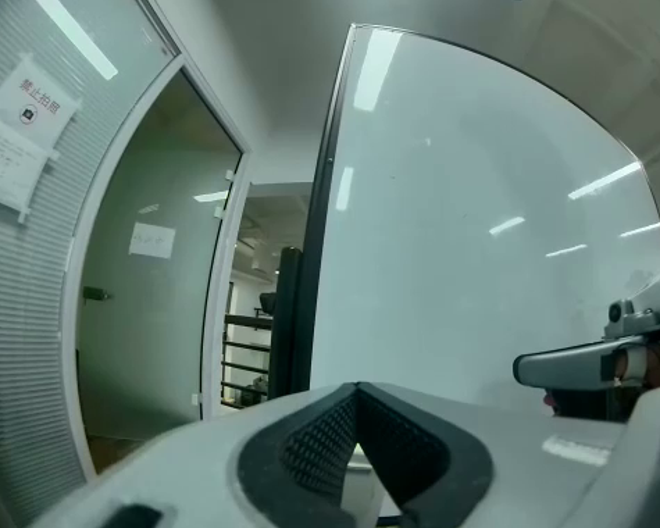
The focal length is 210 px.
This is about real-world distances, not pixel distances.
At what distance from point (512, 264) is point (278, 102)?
210.9cm

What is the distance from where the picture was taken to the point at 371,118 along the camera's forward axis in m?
0.255

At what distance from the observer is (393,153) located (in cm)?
24.0

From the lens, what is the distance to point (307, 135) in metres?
1.735

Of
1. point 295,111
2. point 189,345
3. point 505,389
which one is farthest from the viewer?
point 295,111

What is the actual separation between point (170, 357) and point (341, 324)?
1479 mm

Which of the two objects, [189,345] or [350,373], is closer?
[350,373]

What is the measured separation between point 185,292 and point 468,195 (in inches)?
61.09

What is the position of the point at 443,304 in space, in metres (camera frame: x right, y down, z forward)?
(0.119, 0.042, 0.198)

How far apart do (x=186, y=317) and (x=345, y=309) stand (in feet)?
4.838

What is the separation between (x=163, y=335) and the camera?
107.5 centimetres

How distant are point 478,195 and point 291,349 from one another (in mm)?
283

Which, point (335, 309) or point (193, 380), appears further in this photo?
point (193, 380)

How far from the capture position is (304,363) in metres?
0.189

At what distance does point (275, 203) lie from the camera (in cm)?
217.3

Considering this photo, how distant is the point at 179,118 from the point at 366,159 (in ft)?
4.727

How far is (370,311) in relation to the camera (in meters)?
0.200

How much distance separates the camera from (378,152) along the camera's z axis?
0.791 ft

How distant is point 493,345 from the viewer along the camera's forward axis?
0.184 metres

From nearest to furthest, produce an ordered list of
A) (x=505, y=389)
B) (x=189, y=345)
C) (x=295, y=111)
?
1. (x=505, y=389)
2. (x=189, y=345)
3. (x=295, y=111)

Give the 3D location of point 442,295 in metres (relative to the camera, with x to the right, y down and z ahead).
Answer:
(0.118, 0.032, 0.200)

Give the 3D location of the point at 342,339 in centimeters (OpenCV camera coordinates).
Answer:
(1.2, 7.4, 19.5)

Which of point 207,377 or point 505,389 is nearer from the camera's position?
point 505,389
